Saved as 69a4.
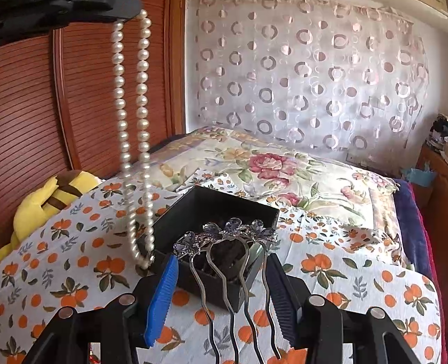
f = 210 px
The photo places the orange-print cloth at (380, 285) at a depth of 21.1cm.
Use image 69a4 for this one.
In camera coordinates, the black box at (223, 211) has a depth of 29.8cm.
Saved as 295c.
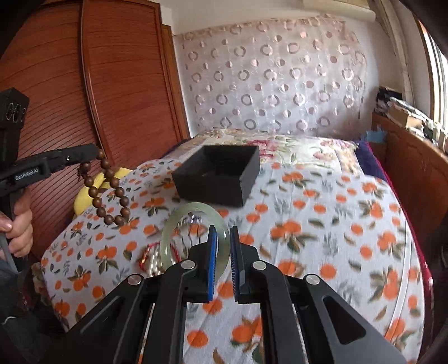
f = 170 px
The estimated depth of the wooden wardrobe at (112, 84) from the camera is 72.8cm.
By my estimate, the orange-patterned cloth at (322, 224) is 21.5cm from the camera.
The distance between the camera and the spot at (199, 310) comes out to 14.9cm.
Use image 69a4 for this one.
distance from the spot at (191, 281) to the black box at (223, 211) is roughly 11.8cm
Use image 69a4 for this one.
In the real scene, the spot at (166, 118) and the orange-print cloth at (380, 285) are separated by 135.7cm, point to point.
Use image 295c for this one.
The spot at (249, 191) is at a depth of 29.7cm.
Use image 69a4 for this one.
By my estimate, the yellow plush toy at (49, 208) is 45.9cm from the camera.
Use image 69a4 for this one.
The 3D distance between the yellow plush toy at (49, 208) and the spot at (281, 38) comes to 204.5cm.
